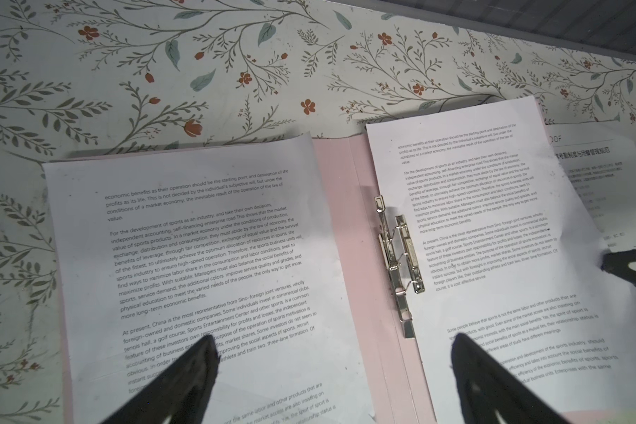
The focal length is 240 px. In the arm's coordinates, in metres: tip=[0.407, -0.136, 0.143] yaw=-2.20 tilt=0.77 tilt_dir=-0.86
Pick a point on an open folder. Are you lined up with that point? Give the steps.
Open folder: at (335, 205)
Spot straight below the gripper: (301, 314)
Offset right in the picture ≈ 0.032 m
Offset up in the picture ≈ 0.096 m
Picture right, in the arm's axes = (cos(yaw), sin(yaw)) = (cos(-2.20), sin(-2.20)) = (-0.589, -0.808)
Picture up, in the arm's axes = (-sin(yaw), cos(yaw)) = (0.808, -0.589)
Move = offset right · picture right + offset up · picture up = 0.032 · (-0.589, -0.808) + 0.096 · (0.808, -0.589) = (0.059, -0.082) m
New position = tip + move = (0.407, -0.136) + (0.059, -0.082) = (0.466, -0.218) m
Distance to move = √(0.059² + (-0.082)²) = 0.101 m
Lined up (within 0.02 m)? 0.101 ≥ 0.02, so no
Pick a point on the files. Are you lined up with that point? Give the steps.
Files: at (199, 239)
Spot straight below the gripper: (301, 314)
Offset right in the picture ≈ -0.091 m
Offset up in the picture ≈ 0.060 m
Picture right, in the arm's axes = (cos(yaw), sin(yaw)) = (cos(-2.20), sin(-2.20)) = (-0.589, -0.808)
Picture up, in the arm's axes = (-sin(yaw), cos(yaw)) = (0.808, -0.589)
Move = offset right · picture right + offset up · picture up = -0.091 · (-0.589, -0.808) + 0.060 · (0.808, -0.589) = (0.102, 0.038) m
New position = tip + move = (0.407, -0.136) + (0.102, 0.038) = (0.509, -0.098) m
Distance to move = √(0.102² + 0.038²) = 0.109 m
Lined up (within 0.02 m)? 0.109 ≥ 0.02, so no
